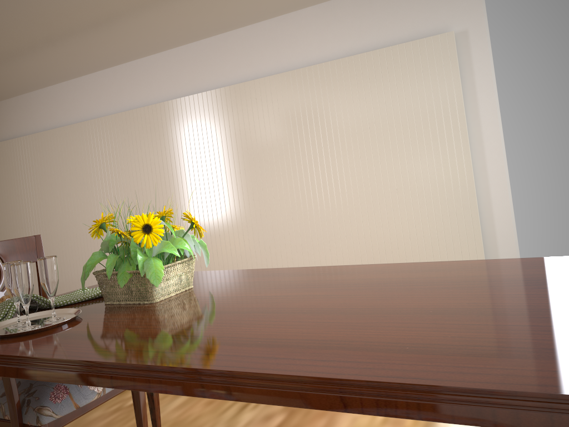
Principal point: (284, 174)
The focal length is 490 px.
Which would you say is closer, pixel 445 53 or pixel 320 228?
pixel 445 53

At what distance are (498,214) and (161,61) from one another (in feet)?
11.0

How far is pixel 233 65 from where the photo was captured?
445 centimetres

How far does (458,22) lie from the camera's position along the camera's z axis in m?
3.57

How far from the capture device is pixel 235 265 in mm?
4441

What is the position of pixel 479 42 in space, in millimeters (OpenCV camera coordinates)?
(1393, -941, 3513)

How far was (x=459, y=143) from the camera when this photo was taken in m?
3.53

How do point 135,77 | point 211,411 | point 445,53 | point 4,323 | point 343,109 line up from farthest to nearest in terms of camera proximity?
point 135,77 > point 343,109 > point 445,53 > point 211,411 > point 4,323

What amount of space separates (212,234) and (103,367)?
378 centimetres

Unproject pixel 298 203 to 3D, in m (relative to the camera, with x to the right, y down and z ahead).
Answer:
(0.11, 0.24, 4.13)

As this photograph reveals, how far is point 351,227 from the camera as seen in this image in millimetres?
3927

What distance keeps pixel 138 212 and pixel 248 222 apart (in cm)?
128

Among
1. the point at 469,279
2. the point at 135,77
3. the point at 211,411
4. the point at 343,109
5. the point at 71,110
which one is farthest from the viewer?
the point at 71,110

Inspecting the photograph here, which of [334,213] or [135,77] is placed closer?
[334,213]

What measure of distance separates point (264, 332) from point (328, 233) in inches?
127

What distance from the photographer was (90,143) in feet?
17.1

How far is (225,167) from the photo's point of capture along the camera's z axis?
14.6ft

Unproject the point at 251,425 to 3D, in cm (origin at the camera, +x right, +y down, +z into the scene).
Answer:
(-14, 108, 212)

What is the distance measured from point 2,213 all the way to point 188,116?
3006 millimetres

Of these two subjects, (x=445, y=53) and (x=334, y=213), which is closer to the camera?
(x=445, y=53)

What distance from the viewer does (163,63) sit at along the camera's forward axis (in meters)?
4.81

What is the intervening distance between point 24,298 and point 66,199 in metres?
4.71

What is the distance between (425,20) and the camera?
3673mm
